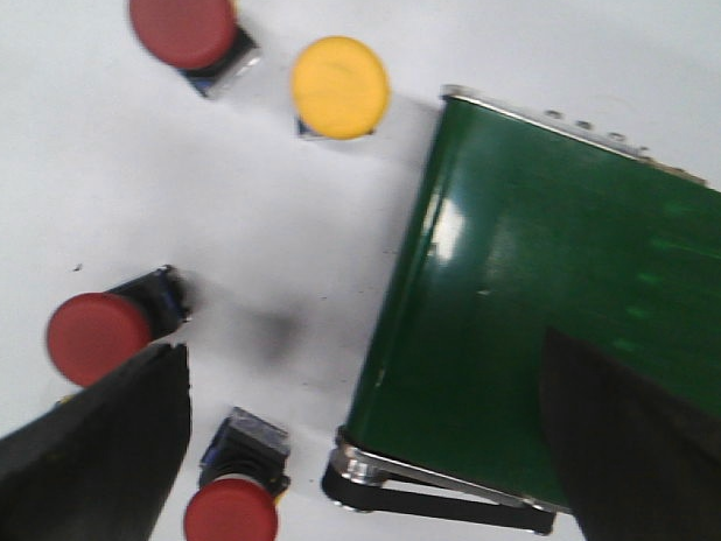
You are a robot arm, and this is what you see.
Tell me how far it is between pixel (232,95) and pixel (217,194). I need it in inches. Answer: 2 inches
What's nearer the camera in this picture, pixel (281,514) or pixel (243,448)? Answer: Pixel (243,448)
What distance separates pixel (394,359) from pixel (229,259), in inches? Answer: 4 inches
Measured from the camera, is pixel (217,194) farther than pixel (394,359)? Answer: Yes
